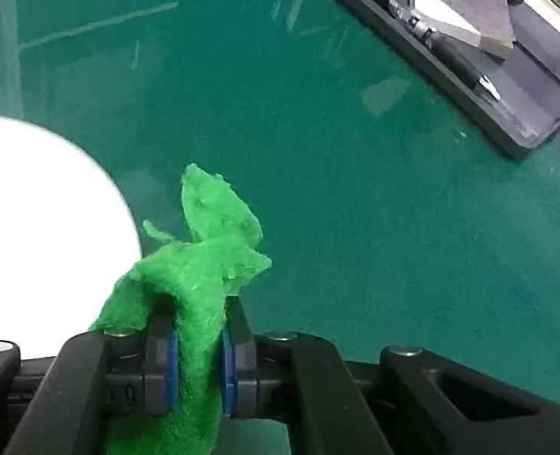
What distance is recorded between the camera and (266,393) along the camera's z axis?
0.102 m

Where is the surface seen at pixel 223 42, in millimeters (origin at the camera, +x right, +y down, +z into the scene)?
(-30, -103, 304)

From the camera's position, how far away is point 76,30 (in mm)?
279

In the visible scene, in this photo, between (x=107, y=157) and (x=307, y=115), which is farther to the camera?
(x=307, y=115)

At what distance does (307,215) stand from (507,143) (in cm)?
14.3

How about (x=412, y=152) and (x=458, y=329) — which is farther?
(x=412, y=152)

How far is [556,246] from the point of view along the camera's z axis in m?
0.292

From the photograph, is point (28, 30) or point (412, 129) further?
point (412, 129)

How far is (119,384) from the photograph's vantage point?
93mm

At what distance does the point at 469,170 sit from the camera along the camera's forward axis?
303 millimetres

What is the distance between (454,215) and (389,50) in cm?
12.4

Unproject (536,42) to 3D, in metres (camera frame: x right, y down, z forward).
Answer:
(0.198, -0.132, 0.380)

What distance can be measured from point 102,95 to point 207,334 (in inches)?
7.17

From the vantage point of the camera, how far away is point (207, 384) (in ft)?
0.380

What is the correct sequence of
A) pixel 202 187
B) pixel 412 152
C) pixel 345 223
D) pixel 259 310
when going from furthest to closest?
pixel 412 152 → pixel 345 223 → pixel 259 310 → pixel 202 187

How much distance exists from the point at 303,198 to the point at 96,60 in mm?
127

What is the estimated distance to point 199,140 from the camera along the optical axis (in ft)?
0.852

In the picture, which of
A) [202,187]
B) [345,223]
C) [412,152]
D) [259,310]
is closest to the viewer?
[202,187]

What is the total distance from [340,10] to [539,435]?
13.21 inches

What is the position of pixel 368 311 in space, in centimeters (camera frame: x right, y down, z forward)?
(3.8, 3.5, 23.6)

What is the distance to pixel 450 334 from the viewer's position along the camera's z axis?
24.2 centimetres

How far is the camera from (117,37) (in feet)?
0.931

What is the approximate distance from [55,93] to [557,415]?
9.86 inches
